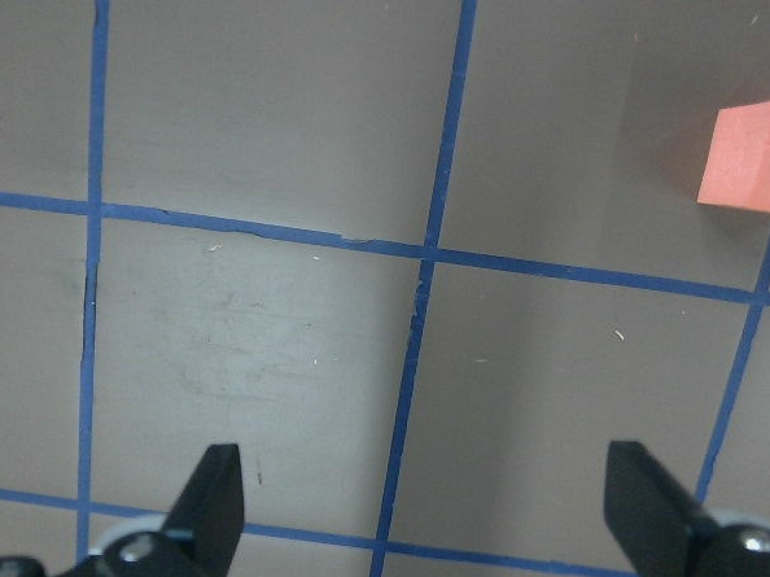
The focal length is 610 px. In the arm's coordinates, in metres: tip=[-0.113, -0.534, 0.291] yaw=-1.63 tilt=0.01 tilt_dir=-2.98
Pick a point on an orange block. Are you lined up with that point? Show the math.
Orange block: at (744, 169)
Where the gripper would land: (402, 277)
Offset right in the picture ≈ 0.213 m
Offset up in the picture ≈ 0.073 m
Picture right, in the arm's axes = (cos(yaw), sin(yaw)) = (cos(-1.63), sin(-1.63)) = (-0.059, -0.998)
Picture up, in the arm's axes = (-sin(yaw), cos(yaw)) = (0.998, -0.059)
Move = offset right × picture right + offset up × picture up = 0.213 × (-0.059, -0.998) + 0.073 × (0.998, -0.059) = (0.060, -0.217) m
Goal = tip + move = (-0.113, -0.534) + (0.060, -0.217) = (-0.053, -0.751) m
Length of the move = √(0.060² + (-0.217)²) = 0.225 m
Lined up (within 0.02 m)? 0.225 ≥ 0.02, so no
